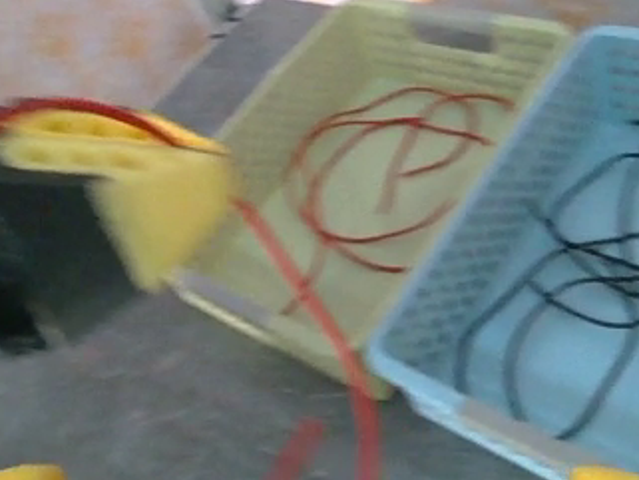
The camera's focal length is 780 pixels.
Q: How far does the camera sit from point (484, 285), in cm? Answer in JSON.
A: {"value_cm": 51.3}
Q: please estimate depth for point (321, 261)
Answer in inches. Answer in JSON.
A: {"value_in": 23.2}
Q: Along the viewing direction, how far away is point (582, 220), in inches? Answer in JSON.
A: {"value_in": 20.9}
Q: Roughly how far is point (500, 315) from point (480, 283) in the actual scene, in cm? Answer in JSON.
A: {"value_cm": 2.4}
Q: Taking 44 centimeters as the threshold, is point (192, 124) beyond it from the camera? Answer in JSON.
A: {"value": true}
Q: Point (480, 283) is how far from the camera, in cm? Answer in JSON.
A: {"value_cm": 50.8}
